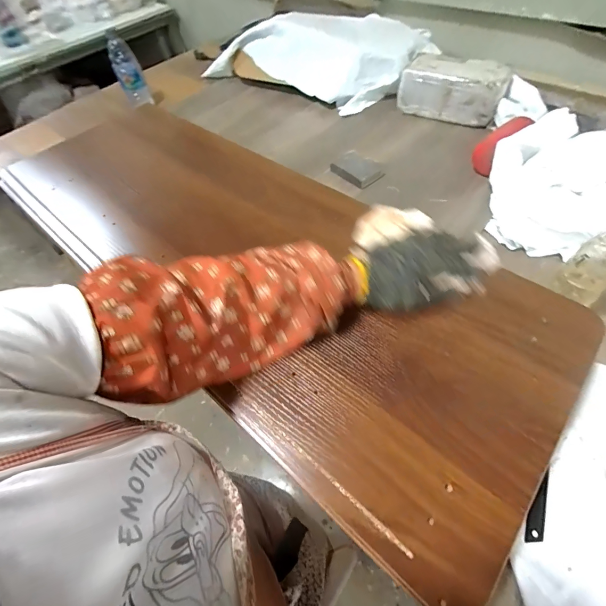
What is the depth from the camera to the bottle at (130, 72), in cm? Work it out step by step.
Edge pixels: (108, 29), (144, 104)
Real span across the line of sight ≈ 22.7 cm
Apparent span = √((144 − 108)² + (104 − 29)²) = 83 px
Focal length ≈ 320 px
Depth = focal length × real span / apparent span = 320 × 22.7 / 83 = 87.5 cm
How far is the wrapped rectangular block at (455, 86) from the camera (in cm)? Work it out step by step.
Edge pixels: (400, 78), (503, 96)
Real span across the line of sight ≈ 25.5 cm
Apparent span = √((503 − 400)² + (96 − 78)²) = 105 px
Depth = focal length × real span / apparent span = 320 × 25.5 / 105 = 77.7 cm
